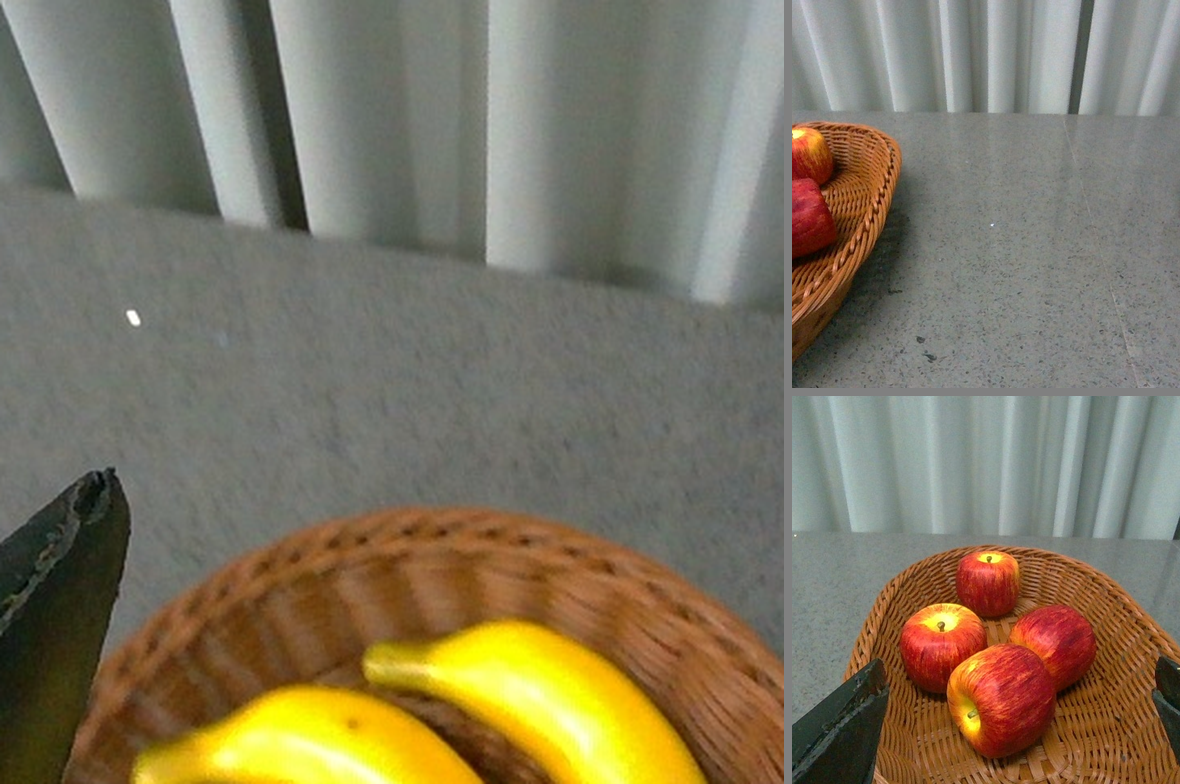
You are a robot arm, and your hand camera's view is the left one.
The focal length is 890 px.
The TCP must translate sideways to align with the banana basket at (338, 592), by 2.5 cm to the left.
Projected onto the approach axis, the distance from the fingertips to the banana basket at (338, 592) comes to 13.9 cm.
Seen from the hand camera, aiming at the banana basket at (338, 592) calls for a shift down.
